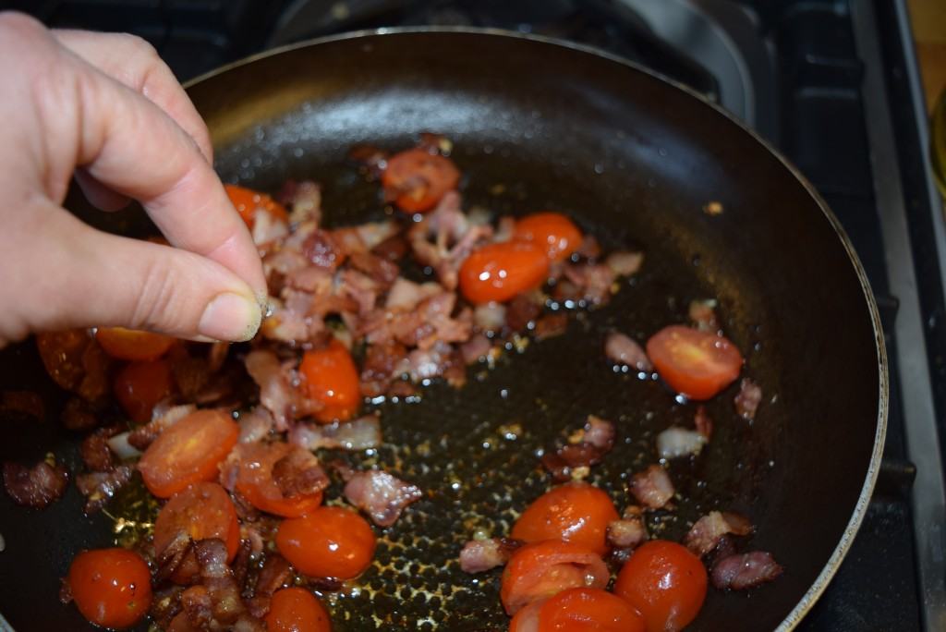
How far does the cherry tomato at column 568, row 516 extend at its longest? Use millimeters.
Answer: 30 millimeters
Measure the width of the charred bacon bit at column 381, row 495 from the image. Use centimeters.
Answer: 1.6 centimeters
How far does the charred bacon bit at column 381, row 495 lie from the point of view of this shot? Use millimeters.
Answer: 401 millimeters
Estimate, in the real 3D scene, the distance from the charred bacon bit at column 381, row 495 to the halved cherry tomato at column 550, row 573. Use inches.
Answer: 2.3 inches
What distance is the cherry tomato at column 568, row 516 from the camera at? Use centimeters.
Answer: 39.0 centimeters
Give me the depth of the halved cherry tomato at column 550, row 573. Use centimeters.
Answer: 37.5 centimeters
